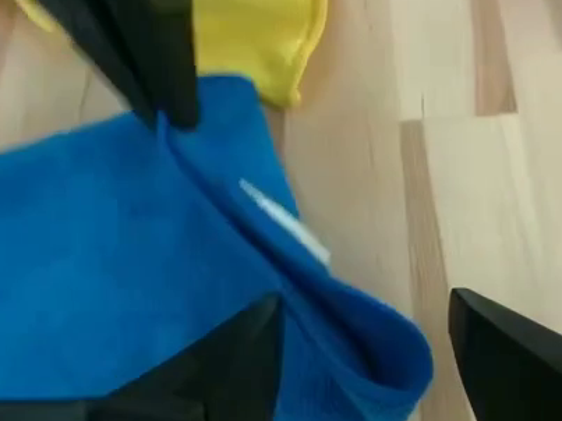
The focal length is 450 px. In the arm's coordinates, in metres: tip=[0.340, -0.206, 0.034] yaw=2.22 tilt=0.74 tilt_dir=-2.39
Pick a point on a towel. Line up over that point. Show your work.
Towel: at (260, 13)
Going straight down, the gripper lands at: (365, 332)
Offset right in the picture ≈ -0.037 m
Offset up in the picture ≈ 0.125 m
Picture right, in the arm's axes = (cos(yaw), sin(yaw)) = (cos(2.22), sin(2.22)) = (-0.605, 0.797)
Picture up, in the arm's axes = (-sin(yaw), cos(yaw)) = (-0.797, -0.605)
Move = offset right × picture right + offset up × picture up = -0.037 × (-0.605, 0.797) + 0.125 × (-0.797, -0.605) = (-0.077, -0.105) m
New position = tip + move = (0.340, -0.206) + (-0.077, -0.105) = (0.263, -0.311) m
Distance to move = √((-0.077)² + (-0.105)²) = 0.130 m
Lined up already (within 0.02 m)? 0.130 ≥ 0.02, so no
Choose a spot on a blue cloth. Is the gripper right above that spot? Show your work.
Blue cloth: at (71, 253)
Going straight down, the gripper lands at: (365, 332)
Offset right in the picture ≈ -0.109 m
Offset up in the picture ≈ 0.034 m
Picture right, in the arm's axes = (cos(yaw), sin(yaw)) = (cos(2.22), sin(2.22)) = (-0.605, 0.797)
Picture up, in the arm's axes = (-sin(yaw), cos(yaw)) = (-0.797, -0.605)
Move = offset right × picture right + offset up × picture up = -0.109 × (-0.605, 0.797) + 0.034 × (-0.797, -0.605) = (0.039, -0.107) m
New position = tip + move = (0.340, -0.206) + (0.039, -0.107) = (0.379, -0.313) m
Distance to move = √(0.039² + (-0.107)²) = 0.114 m
Lined up (within 0.02 m)? 0.114 ≥ 0.02, so no
